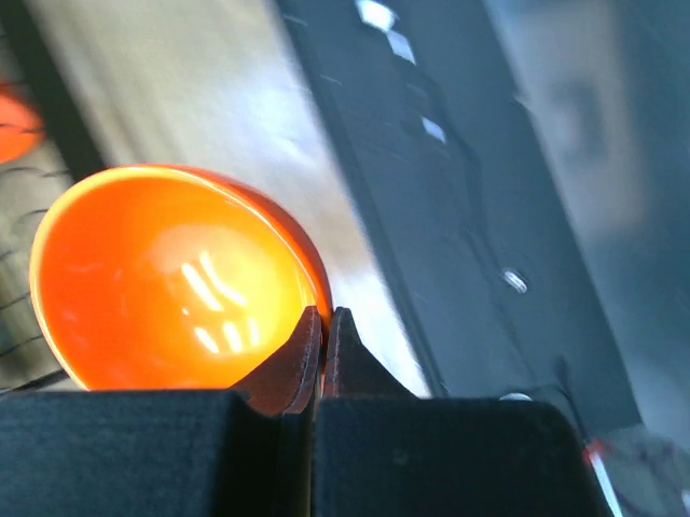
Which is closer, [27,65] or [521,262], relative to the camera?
[521,262]

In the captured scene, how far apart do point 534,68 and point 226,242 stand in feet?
0.758

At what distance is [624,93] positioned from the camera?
0.264 metres

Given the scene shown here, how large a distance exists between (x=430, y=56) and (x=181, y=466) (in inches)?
11.76

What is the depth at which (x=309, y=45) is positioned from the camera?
0.290 metres

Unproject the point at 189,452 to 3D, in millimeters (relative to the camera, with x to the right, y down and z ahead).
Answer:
(-12, 14, 31)

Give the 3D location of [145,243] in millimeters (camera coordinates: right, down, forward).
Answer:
(-78, -8, 162)

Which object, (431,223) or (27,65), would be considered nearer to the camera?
(431,223)

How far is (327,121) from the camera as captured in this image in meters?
0.297

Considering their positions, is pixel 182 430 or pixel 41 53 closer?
pixel 182 430

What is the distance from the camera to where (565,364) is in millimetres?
298

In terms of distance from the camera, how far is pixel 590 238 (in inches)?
11.10

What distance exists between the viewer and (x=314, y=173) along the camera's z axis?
30.5cm

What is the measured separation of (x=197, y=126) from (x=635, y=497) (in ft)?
1.389

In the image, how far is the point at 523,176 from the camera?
0.282 m

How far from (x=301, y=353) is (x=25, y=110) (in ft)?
1.192

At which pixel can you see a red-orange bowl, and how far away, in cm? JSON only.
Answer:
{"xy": [162, 279], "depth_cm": 17.1}

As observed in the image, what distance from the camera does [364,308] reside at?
12.42 inches
